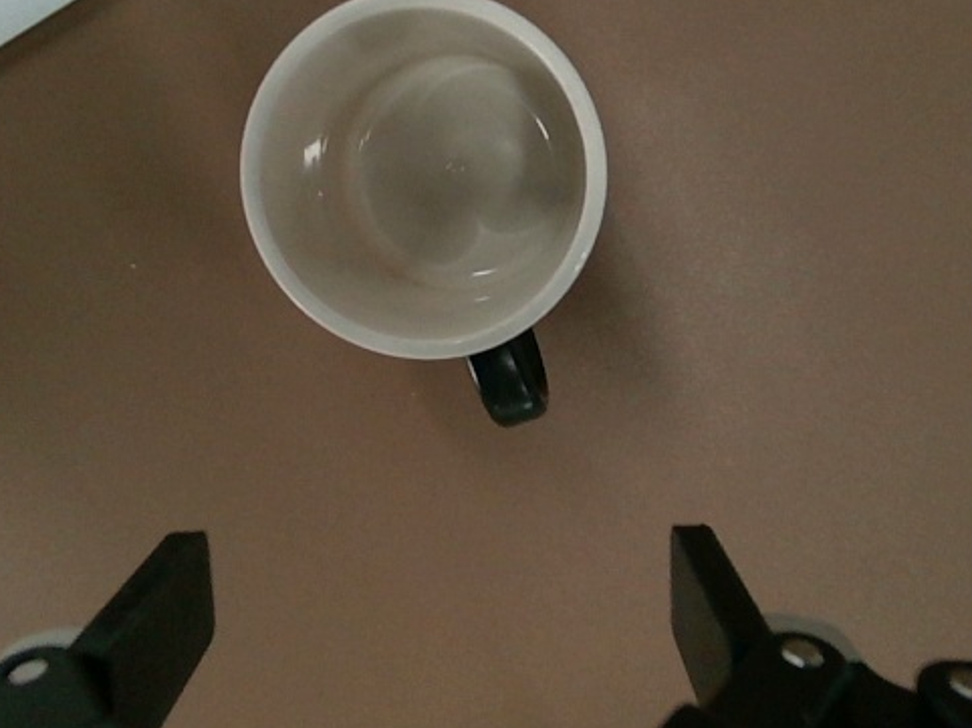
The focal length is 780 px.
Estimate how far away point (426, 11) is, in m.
0.230
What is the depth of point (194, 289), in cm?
30.0
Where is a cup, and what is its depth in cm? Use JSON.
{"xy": [424, 156], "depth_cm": 28.9}
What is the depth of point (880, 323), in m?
0.283
